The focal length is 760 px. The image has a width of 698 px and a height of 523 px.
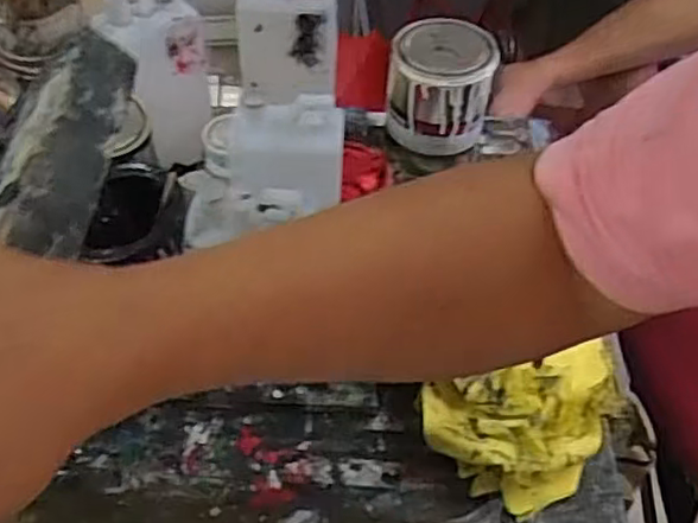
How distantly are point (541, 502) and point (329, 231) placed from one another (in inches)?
17.11

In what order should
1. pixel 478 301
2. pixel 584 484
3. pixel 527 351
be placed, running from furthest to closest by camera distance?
1. pixel 584 484
2. pixel 527 351
3. pixel 478 301

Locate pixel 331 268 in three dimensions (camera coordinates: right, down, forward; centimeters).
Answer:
(-0.7, 0.2, 28.6)

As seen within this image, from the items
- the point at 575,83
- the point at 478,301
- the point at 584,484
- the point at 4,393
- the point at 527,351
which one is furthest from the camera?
the point at 575,83

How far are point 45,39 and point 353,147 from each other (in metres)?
0.329

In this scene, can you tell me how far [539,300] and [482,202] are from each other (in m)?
0.052

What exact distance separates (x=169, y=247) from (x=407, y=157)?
1.208 ft

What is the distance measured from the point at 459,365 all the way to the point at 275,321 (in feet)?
0.348

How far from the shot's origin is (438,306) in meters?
0.309

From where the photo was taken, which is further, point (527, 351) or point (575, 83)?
point (575, 83)

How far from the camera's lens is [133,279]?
0.259 metres

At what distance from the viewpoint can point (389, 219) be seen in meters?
0.312

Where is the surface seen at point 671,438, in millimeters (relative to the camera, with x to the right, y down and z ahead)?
(337, 186, 836)

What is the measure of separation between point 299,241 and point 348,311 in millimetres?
33

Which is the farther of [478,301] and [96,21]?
[96,21]

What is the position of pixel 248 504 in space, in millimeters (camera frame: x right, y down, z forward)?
(-86, 204, 635)

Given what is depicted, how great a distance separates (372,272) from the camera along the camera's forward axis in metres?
0.292

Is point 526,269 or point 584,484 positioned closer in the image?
point 526,269

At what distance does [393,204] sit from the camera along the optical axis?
1.060ft

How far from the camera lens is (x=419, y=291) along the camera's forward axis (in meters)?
0.302

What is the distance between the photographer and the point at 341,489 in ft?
2.127

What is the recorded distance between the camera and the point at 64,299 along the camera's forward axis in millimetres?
236

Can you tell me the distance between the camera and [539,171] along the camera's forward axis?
0.352 meters
